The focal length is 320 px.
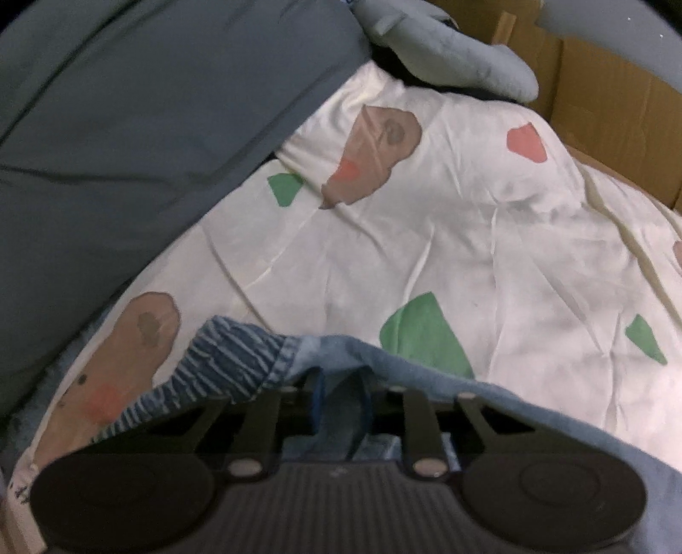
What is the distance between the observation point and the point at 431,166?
0.29 metres

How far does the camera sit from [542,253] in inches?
9.15

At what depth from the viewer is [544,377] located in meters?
0.17

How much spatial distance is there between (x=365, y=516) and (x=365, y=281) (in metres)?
0.19

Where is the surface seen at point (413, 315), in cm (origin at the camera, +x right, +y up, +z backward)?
(5.1, -1.0, -20.4)

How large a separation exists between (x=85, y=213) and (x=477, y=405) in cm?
29.7

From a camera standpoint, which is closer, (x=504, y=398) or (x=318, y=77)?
(x=504, y=398)

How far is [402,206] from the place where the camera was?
0.883ft

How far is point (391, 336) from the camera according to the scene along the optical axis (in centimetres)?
19.8

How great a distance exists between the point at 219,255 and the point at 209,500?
24.4 centimetres

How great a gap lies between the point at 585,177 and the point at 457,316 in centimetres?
32.4

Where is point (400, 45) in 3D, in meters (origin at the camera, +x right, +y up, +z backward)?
(0.081, 0.319, -0.297)

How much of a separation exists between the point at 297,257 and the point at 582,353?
0.24 meters

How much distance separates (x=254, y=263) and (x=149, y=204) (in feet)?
0.38

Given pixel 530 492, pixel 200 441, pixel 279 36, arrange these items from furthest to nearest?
pixel 279 36
pixel 200 441
pixel 530 492

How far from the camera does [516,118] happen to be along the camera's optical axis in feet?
0.96

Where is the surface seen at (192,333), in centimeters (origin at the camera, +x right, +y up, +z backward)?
(-10.9, -2.6, -22.4)

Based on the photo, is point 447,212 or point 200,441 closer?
point 200,441

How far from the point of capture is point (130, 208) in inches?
9.02

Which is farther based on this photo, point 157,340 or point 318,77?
point 318,77

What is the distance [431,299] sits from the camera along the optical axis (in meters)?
0.21

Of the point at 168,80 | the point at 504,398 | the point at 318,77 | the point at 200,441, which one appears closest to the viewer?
the point at 200,441

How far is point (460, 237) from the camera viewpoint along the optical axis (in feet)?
0.80
